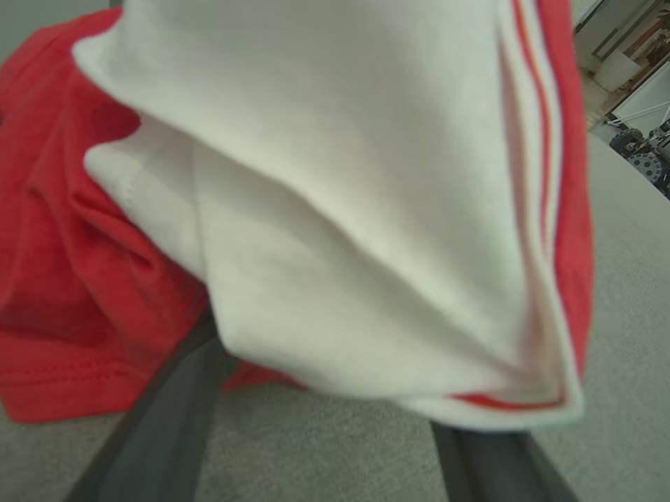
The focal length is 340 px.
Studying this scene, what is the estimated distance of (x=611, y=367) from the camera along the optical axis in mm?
242

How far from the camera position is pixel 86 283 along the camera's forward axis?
85 millimetres

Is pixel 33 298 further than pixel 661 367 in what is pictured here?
No

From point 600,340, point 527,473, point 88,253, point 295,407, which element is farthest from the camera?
point 600,340

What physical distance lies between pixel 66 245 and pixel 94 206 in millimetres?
14

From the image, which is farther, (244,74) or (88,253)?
(88,253)

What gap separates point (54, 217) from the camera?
89mm

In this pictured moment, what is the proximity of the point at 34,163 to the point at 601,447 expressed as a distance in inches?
11.62

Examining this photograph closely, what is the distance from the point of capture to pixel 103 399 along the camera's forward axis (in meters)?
0.11

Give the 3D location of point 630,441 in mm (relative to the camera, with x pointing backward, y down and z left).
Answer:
(-211, 115, -178)

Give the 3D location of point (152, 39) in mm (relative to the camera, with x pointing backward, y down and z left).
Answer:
(-68, -45, 38)

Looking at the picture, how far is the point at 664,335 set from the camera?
304mm

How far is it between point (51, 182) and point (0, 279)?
3.4 centimetres

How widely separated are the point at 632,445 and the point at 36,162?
32.6cm

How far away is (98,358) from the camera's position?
0.10m

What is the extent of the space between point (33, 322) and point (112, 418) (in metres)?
0.04

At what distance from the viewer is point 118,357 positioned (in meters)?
0.10

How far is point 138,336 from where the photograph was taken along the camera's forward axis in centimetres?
8.7

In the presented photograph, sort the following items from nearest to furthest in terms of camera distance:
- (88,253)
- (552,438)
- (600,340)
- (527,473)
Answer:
(527,473) < (88,253) < (552,438) < (600,340)

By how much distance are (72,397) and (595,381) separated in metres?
0.28

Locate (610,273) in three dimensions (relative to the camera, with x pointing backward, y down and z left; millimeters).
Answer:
(-319, 20, -246)

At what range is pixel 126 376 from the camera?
10.7 centimetres
